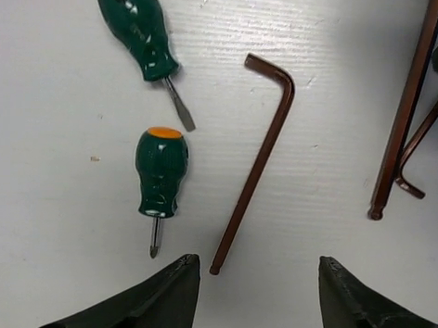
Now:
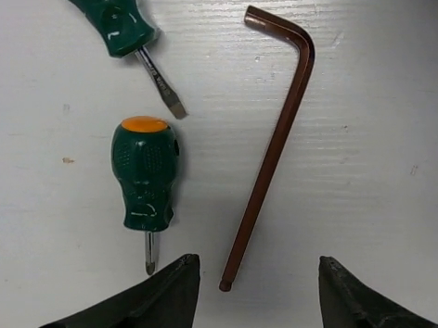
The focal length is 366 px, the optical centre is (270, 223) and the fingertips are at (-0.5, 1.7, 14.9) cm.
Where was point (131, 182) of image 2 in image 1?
[149, 175]
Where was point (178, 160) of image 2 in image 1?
[187, 162]
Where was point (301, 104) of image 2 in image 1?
[283, 126]
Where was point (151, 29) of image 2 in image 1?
[176, 63]
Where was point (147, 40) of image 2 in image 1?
[172, 71]
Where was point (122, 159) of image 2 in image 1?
[146, 157]
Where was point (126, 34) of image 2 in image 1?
[159, 66]
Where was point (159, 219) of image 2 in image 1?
[167, 206]
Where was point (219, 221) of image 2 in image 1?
[213, 215]
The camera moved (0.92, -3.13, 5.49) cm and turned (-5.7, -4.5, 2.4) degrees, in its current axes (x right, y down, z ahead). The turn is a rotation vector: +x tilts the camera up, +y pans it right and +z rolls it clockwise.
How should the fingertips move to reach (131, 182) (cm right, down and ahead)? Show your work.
Same point in image 1: (149, 175)
Lens distortion: small
Without the rotation = (149, 175) rotated by (5.7, 4.5, -2.4) degrees = (176, 143)
Disparity in x = 176 - 131 = 45 px
Pixels from centre = 176 - 270 = -94 px
Depth = (focal length × move right - pixels from centre × move ahead) / disparity = (366 × 0.92 - (-94) × 5.49) / 45 = (336.72 - (-516.06)) / 45 = 852.78 / 45 = 19.0 cm
Right of the camera = (x - centre x) × depth / focal length = (131 - 270) × 19.0 / 366 = -7.2 cm
Down from the camera = (y - centre y) × depth / focal length = (182 - 223) × 19.0 / 366 = -2.1 cm
From the fingertips = (right, down, depth) - fingertips = (-7.2, -2.1, 19.0) - (-0.5, 1.7, 14.9) = (-6.7, -3.8, 4.1) cm
Between the fingers? no
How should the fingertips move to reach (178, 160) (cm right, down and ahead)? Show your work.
Same point in image 1: (187, 162)
Lens distortion: small
Without the rotation = (187, 162) rotated by (5.7, 4.5, -2.4) degrees = (212, 128)
Disparity in x = 212 - 178 = 34 px
Pixels from centre = 212 - 270 = -58 px
Depth = (focal length × move right - pixels from centre × move ahead) / disparity = (366 × 0.92 - (-58) × 5.49) / 34 = (336.72 - (-318.42)) / 34 = 655.14 / 34 = 19.3 cm
Right of the camera = (x - centre x) × depth / focal length = (178 - 270) × 19.3 / 366 = -4.9 cm
Down from the camera = (y - centre y) × depth / focal length = (160 - 223) × 19.3 / 366 = -3.3 cm
From the fingertips = (right, down, depth) - fingertips = (-4.9, -3.3, 19.3) - (-0.5, 1.7, 14.9) = (-4.4, -5.0, 4.4) cm
Between the fingers? no
